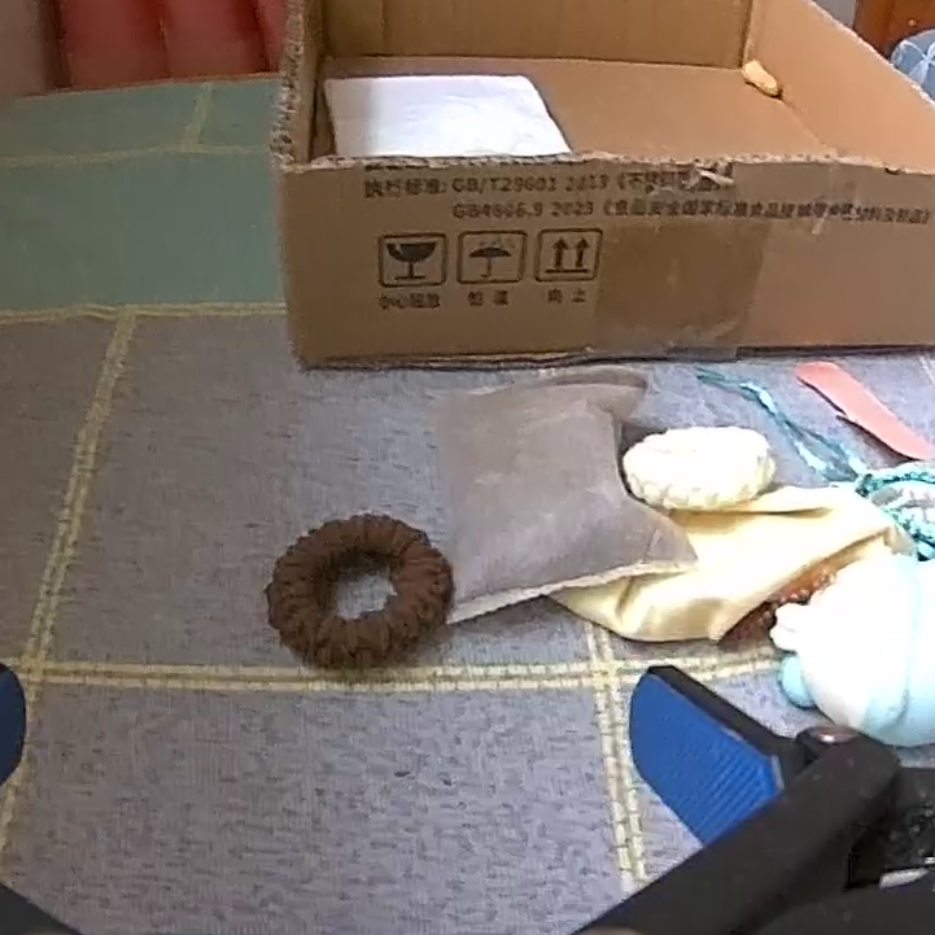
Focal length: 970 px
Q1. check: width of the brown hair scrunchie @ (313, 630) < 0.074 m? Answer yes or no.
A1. Yes.

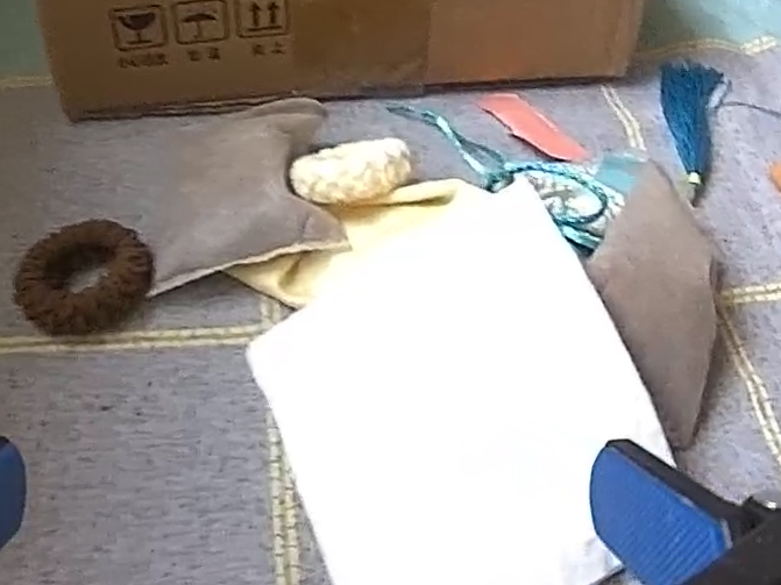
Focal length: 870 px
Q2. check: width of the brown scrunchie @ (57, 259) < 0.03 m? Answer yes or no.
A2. No.

